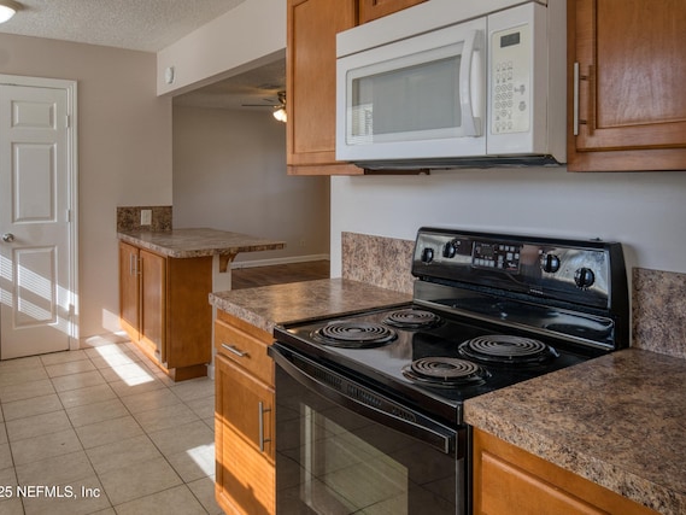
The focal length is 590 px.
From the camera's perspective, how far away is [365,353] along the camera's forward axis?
4.68ft

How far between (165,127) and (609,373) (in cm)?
416

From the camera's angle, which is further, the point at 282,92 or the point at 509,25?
the point at 282,92

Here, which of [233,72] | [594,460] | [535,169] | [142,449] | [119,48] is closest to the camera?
[594,460]

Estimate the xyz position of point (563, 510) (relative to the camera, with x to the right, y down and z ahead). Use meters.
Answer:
(0.35, 0.40, 0.93)

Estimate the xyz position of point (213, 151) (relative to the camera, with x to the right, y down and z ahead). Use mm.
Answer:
(-1772, -1459, 8138)

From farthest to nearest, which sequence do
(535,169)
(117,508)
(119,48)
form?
(119,48), (117,508), (535,169)

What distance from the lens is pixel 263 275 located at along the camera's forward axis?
7980 millimetres

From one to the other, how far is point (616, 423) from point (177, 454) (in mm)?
2245

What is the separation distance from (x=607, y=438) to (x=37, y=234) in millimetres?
4206

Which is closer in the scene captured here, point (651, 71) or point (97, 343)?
point (651, 71)

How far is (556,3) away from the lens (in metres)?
1.28

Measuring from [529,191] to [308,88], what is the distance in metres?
0.89

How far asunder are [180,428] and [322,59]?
2014 millimetres

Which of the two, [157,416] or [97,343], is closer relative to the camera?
[157,416]

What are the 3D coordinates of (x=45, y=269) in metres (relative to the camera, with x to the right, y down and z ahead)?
(-2.14, 0.09, 4.27)

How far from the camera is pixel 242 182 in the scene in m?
8.45

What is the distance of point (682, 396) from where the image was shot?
3.66 ft

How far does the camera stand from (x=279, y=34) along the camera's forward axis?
2.99 metres

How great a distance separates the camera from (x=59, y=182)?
14.0ft

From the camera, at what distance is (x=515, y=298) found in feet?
5.44

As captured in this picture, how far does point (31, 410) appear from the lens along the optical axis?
3263 millimetres

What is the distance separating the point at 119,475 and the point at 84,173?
2.56 m
